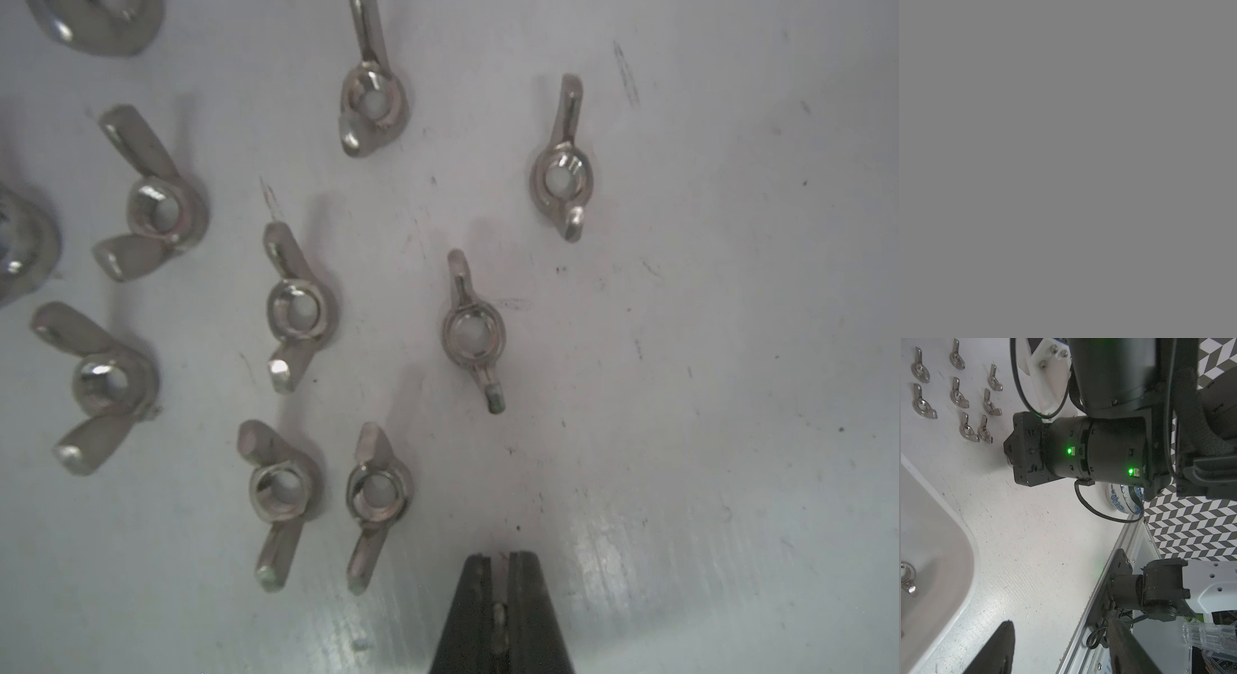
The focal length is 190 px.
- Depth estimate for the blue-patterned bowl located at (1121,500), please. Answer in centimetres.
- Maybe 41.8 centimeters.
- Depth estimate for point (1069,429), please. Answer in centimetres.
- Maybe 17.4 centimeters.
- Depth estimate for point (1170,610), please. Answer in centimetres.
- Maybe 29.7 centimeters.
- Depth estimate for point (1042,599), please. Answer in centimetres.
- Maybe 26.4 centimeters.
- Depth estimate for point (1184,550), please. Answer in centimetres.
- Maybe 61.6 centimeters.
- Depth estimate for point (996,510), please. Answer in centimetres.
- Maybe 23.6 centimeters.
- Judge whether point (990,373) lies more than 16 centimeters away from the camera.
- yes
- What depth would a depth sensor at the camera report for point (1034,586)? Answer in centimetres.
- Close to 25.7 centimeters.
